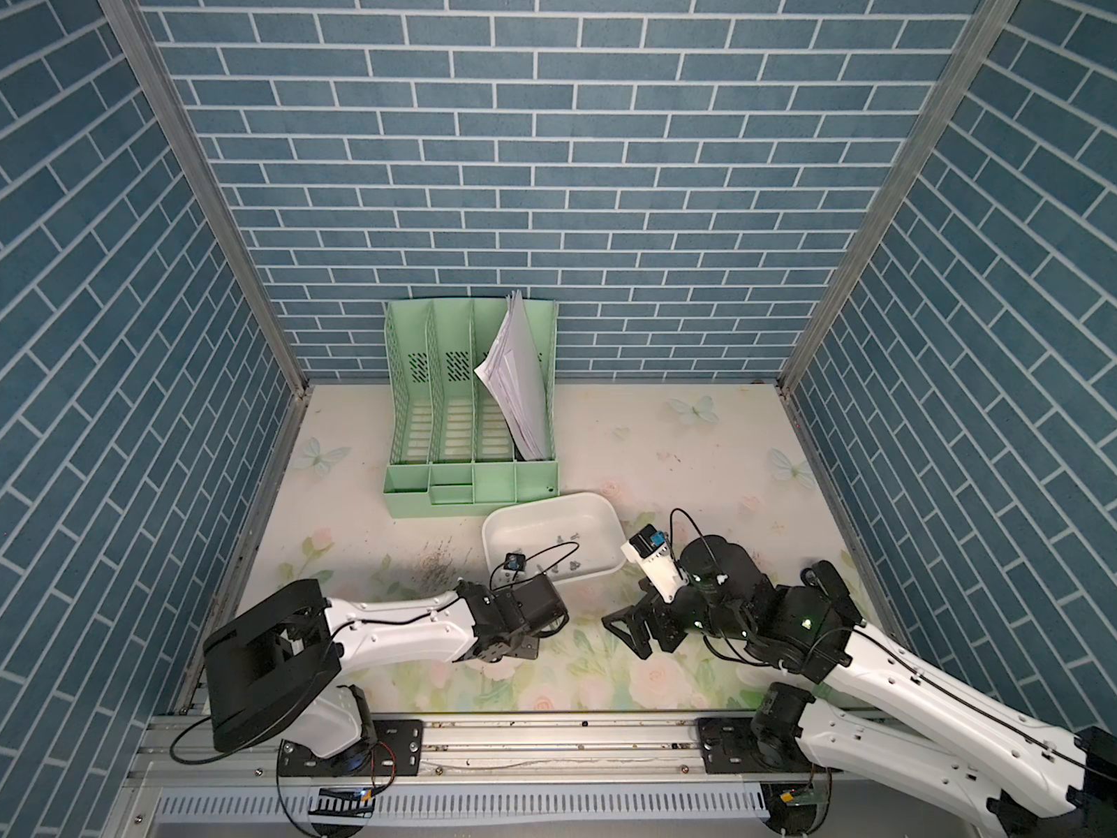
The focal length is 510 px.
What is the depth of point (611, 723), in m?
0.79
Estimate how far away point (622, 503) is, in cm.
102.4
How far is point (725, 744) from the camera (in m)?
0.75
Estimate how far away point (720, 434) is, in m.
1.15
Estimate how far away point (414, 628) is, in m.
0.52
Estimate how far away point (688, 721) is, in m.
0.79
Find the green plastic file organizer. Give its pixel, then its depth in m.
(450, 448), 1.104 m
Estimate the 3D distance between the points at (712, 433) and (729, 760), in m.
0.64
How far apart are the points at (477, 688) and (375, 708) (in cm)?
15.7
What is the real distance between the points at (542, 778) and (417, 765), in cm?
18.0
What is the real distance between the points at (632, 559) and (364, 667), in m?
0.35
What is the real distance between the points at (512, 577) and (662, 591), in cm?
23.2
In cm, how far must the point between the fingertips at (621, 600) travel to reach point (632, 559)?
10.4
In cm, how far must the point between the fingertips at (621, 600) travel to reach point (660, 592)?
10.6
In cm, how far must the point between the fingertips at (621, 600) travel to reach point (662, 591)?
10.7
